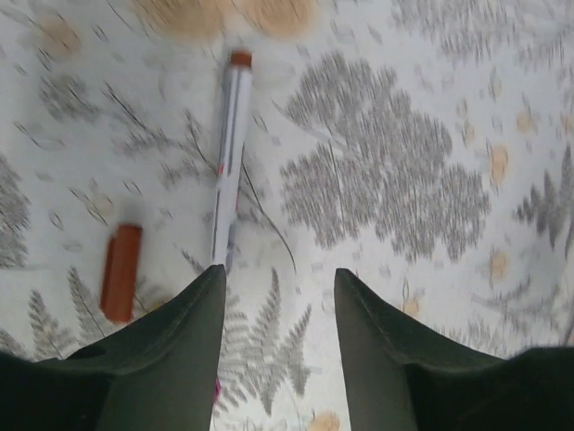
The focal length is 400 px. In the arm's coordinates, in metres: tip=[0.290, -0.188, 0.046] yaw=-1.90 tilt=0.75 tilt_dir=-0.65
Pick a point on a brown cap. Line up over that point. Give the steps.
Brown cap: at (241, 56)
Going straight down, the gripper lands at: (258, 252)
Offset right in the picture ≈ -0.007 m
Offset up in the picture ≈ 0.088 m
Picture right, in the arm's axes = (cos(yaw), sin(yaw)) = (cos(-1.90), sin(-1.90)) = (-0.323, -0.946)
Picture up, in the arm's axes = (-sin(yaw), cos(yaw)) = (0.946, -0.323)
Move = offset right · picture right + offset up · picture up = -0.007 · (-0.323, -0.946) + 0.088 · (0.946, -0.323) = (0.086, -0.022) m
Goal = tip + move = (0.290, -0.188) + (0.086, -0.022) = (0.376, -0.210) m
Length of the move = √(0.086² + (-0.022)²) = 0.089 m
Lined up to begin with (within 0.02 m)? 0.089 ≥ 0.02, so no
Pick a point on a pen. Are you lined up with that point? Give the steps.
Pen: at (235, 111)
Going straight down, the gripper lands at: (258, 252)
Offset right in the picture ≈ -0.009 m
Offset up in the picture ≈ 0.064 m
Picture right, in the arm's axes = (cos(yaw), sin(yaw)) = (cos(-1.90), sin(-1.90)) = (-0.323, -0.946)
Picture up, in the arm's axes = (-sin(yaw), cos(yaw)) = (0.946, -0.323)
Move = offset right · picture right + offset up · picture up = -0.009 · (-0.323, -0.946) + 0.064 · (0.946, -0.323) = (0.063, -0.012) m
Goal = tip + move = (0.290, -0.188) + (0.063, -0.012) = (0.353, -0.200) m
Length of the move = √(0.063² + (-0.012)²) = 0.064 m
Lined up (within 0.02 m)? 0.064 ≥ 0.02, so no
